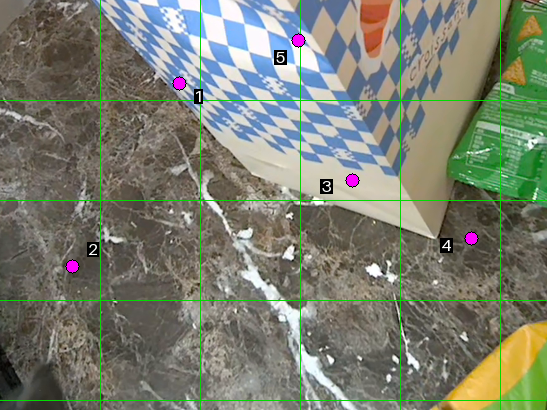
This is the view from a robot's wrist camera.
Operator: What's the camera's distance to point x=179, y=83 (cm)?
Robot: 31.3 cm
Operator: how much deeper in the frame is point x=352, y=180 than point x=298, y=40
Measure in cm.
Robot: 11.8 cm
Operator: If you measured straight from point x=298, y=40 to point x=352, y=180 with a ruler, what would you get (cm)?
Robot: 13.0 cm
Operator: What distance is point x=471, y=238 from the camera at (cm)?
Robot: 35.4 cm
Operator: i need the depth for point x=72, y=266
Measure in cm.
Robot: 48.2 cm
